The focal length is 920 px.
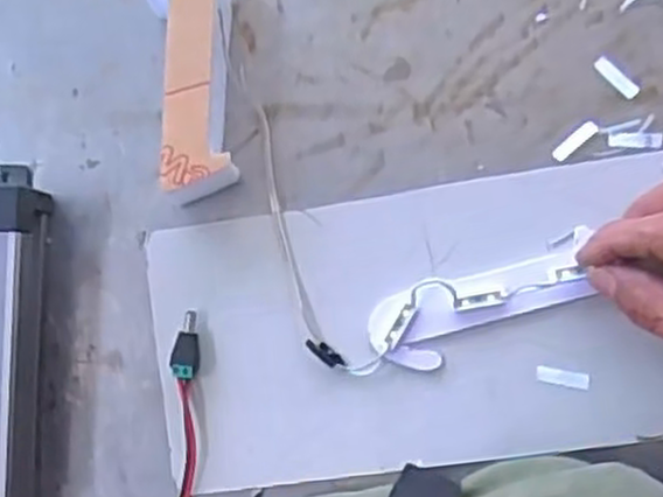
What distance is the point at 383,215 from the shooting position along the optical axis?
475 millimetres

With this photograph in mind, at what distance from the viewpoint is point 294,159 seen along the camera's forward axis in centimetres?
48.1

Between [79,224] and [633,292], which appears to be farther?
[79,224]

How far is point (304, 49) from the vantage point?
487 millimetres

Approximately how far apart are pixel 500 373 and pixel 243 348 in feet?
0.425

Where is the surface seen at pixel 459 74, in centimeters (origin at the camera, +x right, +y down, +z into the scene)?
(6.5, -8.9, 48.0)

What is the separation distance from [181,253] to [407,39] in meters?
0.162

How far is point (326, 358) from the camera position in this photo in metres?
0.466

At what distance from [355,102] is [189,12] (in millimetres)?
97

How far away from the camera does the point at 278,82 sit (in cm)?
48.7

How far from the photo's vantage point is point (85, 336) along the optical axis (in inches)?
19.23

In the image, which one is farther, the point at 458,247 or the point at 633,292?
the point at 458,247

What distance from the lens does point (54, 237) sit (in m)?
0.490

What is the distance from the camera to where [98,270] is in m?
0.486

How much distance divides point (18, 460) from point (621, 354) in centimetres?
30.1

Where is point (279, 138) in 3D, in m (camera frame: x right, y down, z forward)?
(-0.027, -0.058, 0.483)

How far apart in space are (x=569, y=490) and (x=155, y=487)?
0.713 feet

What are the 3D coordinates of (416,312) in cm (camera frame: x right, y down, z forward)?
(4.2, 3.2, 46.1)

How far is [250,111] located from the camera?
19.09 inches

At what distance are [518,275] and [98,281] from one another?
21.9cm
